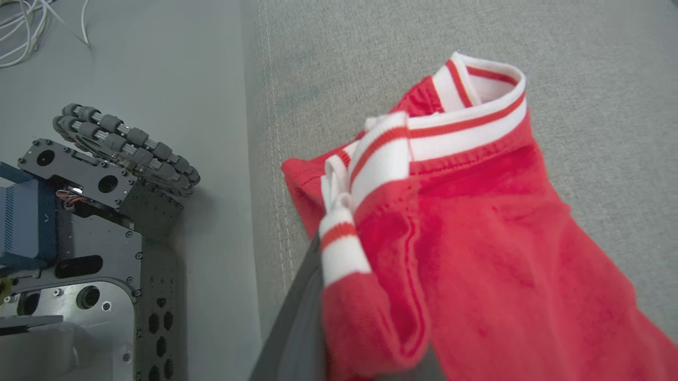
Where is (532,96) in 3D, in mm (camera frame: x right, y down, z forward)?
(138, -66, 185)

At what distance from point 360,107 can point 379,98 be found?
1.5 centimetres

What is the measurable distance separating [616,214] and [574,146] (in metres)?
0.05

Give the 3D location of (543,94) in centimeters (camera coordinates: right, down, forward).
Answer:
(14.8, -6.8, 18.7)

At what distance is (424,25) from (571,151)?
5.80 inches

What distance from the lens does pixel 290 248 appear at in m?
0.17

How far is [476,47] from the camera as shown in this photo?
206 mm

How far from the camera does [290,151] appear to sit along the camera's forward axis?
7.59 inches

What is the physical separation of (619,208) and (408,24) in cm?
20.0

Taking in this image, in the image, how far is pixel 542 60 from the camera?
200 millimetres

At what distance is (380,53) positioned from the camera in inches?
8.17

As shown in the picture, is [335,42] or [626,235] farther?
[335,42]

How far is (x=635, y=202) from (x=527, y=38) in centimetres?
14.5

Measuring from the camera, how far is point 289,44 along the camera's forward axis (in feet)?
0.74

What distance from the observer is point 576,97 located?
18.7cm

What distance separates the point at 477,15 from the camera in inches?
8.69

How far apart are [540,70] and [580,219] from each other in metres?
0.12

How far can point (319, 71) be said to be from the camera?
0.688ft

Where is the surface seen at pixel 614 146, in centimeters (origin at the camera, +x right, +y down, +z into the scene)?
(19.0, -2.9, 17.4)
